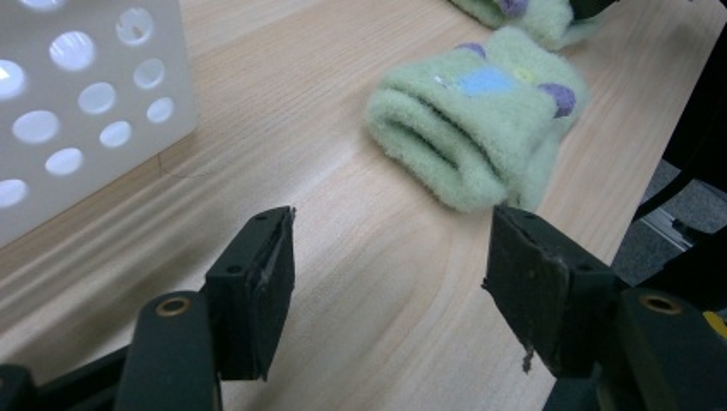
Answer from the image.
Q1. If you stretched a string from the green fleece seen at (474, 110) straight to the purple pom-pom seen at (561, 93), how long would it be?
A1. roughly 5.0 cm

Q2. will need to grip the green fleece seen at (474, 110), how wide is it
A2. roughly 7.7 cm

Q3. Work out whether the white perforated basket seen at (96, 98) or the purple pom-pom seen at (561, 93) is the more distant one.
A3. the purple pom-pom

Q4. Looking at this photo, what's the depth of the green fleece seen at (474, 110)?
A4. roughly 14.1 cm

